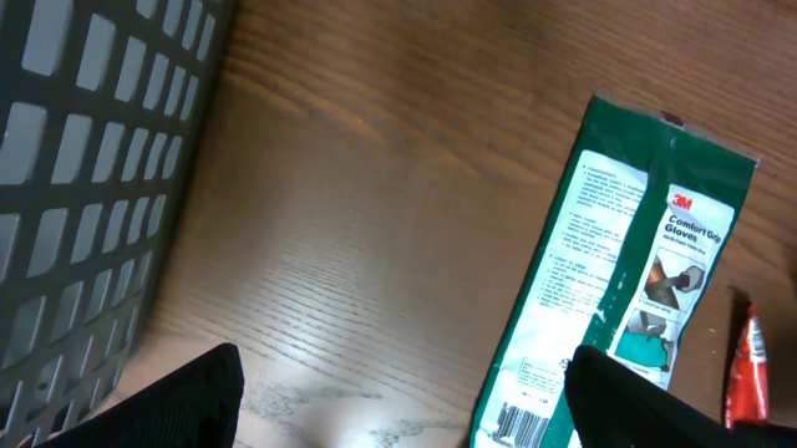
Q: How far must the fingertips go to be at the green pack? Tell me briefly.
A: It measures 254 mm.
